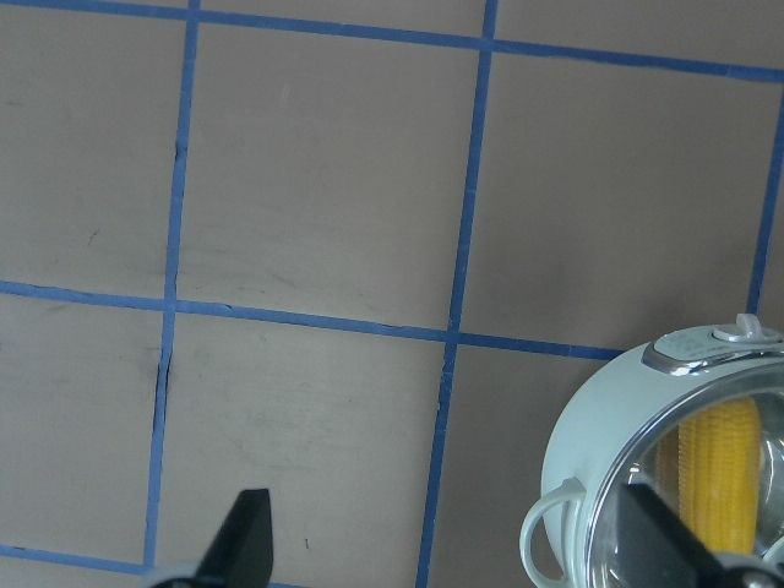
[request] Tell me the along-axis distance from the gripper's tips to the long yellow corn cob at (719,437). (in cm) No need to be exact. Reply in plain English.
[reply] 21 centimeters from the fingertips.
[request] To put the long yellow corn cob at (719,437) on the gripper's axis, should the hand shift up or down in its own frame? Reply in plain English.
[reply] It's down in the gripper's frame.
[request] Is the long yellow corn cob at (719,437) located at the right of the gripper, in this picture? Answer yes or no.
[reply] yes
